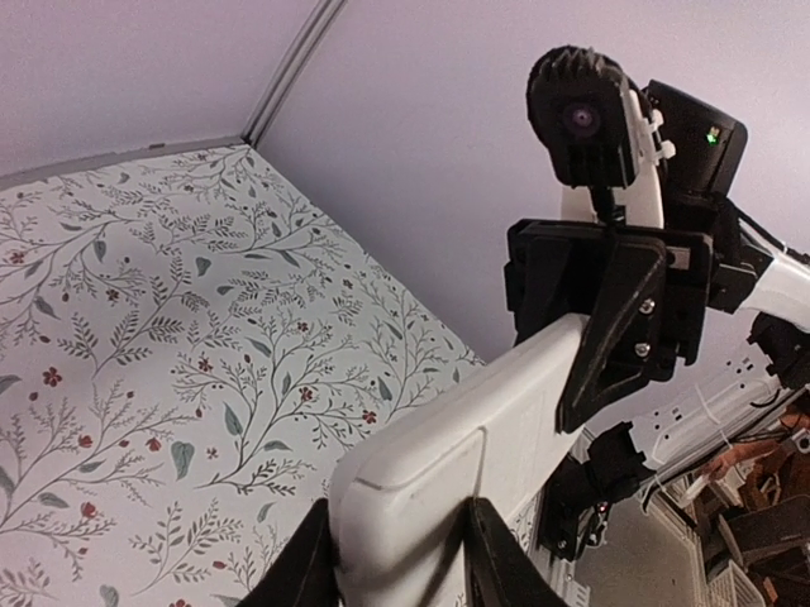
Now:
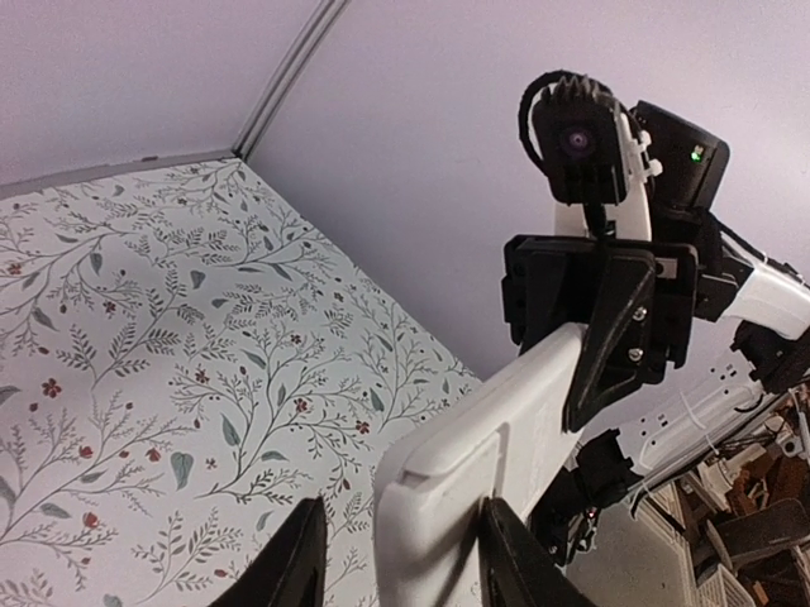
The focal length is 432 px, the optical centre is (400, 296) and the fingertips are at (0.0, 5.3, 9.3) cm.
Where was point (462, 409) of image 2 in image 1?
[435, 408]
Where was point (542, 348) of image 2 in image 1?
[534, 342]
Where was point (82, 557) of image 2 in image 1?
[80, 547]
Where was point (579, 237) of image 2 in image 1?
[586, 222]
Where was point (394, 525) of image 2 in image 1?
[357, 527]
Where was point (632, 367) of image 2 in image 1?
[638, 363]
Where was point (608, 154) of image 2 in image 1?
[614, 133]
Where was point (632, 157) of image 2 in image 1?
[642, 137]
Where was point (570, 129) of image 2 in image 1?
[573, 106]
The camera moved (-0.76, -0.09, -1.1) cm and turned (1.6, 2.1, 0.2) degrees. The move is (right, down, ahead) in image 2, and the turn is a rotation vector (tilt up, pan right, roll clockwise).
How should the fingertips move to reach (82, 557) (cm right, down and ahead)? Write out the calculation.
Same point in image 1: (80, 547)
Lens distortion: too large to triangulate
Depth ≈ 19.7 cm
Right of the camera ≈ -21.2 cm
Down from the camera ≈ 17.4 cm
From the fingertips = (right, down, depth) - fingertips = (-21.2, 17.4, 19.7) - (0.0, 5.3, 9.3) = (-21.2, 12.1, 10.4) cm
Between the fingers? no
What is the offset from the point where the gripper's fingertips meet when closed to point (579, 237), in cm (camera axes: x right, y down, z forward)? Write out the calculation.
Same point in image 1: (586, 222)
Lens distortion: too large to triangulate
Depth ≈ 20.0 cm
Right of the camera ≈ 8.8 cm
Down from the camera ≈ -2.9 cm
From the fingertips = (right, down, depth) - fingertips = (8.8, -2.9, 20.0) - (0.0, 5.3, 9.3) = (8.8, -8.2, 10.7) cm
Between the fingers? no
